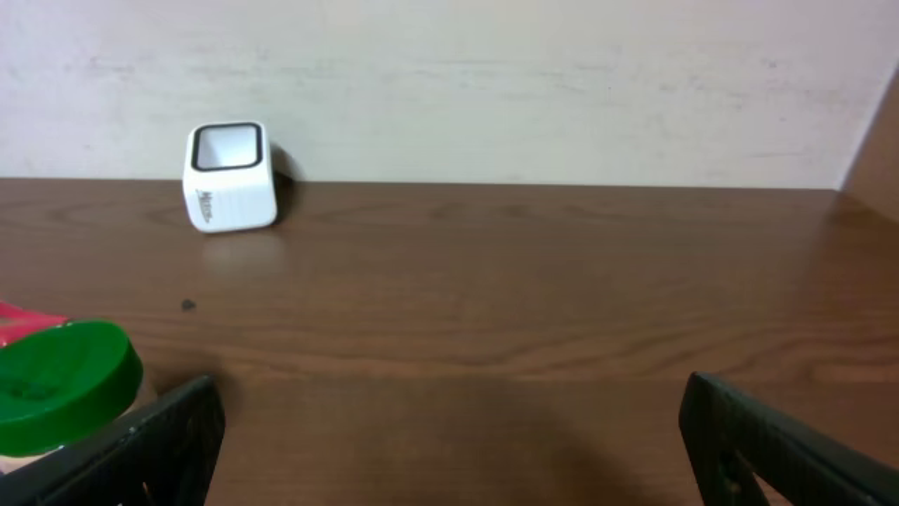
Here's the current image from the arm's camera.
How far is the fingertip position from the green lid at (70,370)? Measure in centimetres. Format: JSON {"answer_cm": 20.9}
